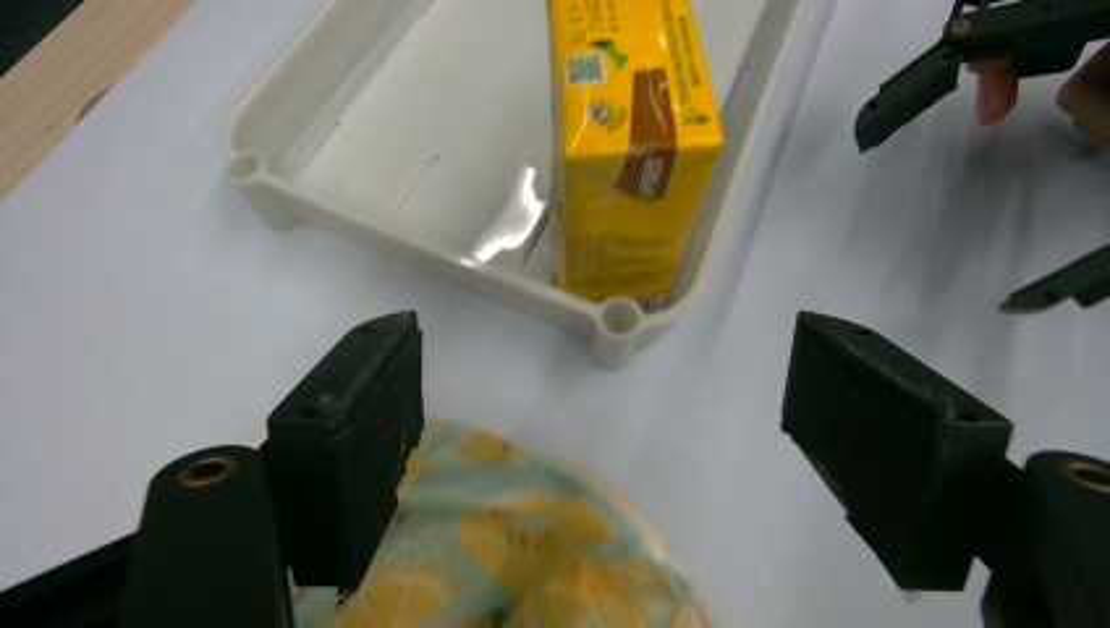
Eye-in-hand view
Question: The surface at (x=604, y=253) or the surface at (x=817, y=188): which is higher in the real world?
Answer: The surface at (x=604, y=253)

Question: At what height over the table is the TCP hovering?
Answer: 4.4 in

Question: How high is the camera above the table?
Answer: 8.6 in

